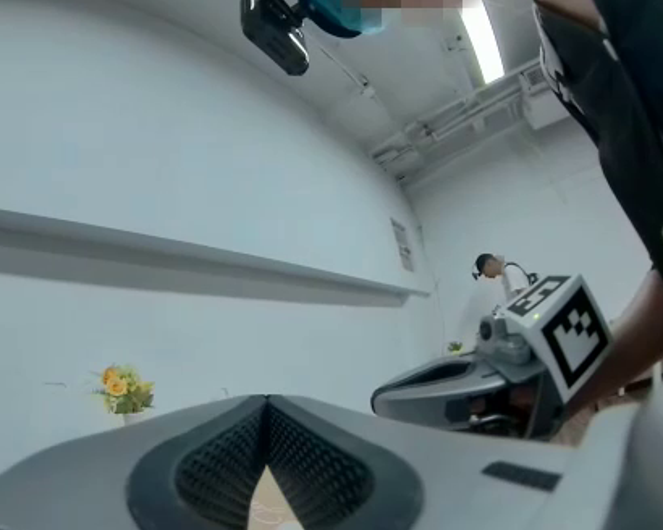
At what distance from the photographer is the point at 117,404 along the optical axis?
0.349 m

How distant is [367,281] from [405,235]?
1.103 meters

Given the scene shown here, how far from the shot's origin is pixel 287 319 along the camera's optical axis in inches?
48.01

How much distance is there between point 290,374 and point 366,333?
77.1 cm

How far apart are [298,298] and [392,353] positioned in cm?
110.6

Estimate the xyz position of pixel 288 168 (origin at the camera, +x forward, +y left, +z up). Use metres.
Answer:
(1.376, 0.232, 0.569)

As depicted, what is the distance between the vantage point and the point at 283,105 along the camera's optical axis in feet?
5.218

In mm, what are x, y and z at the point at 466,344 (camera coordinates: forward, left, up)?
(2514, -1461, -817)

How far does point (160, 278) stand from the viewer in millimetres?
767

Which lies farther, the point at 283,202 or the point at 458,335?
the point at 458,335

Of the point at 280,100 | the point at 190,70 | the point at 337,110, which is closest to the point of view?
the point at 190,70

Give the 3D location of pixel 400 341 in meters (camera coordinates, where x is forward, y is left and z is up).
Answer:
(2.166, -0.625, -0.669)

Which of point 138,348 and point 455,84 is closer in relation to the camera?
point 138,348

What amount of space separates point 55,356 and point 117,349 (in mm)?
207

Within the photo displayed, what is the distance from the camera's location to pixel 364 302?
1851 mm

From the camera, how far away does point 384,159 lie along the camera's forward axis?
2.683 m

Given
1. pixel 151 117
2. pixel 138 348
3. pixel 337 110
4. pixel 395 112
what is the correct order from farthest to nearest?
pixel 395 112
pixel 337 110
pixel 151 117
pixel 138 348

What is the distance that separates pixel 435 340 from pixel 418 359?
0.420 m

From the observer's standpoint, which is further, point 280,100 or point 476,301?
point 476,301

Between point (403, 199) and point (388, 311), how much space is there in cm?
151.3

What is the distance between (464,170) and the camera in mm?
2769

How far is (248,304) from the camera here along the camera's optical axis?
3.465ft

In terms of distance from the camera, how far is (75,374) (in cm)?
44.3
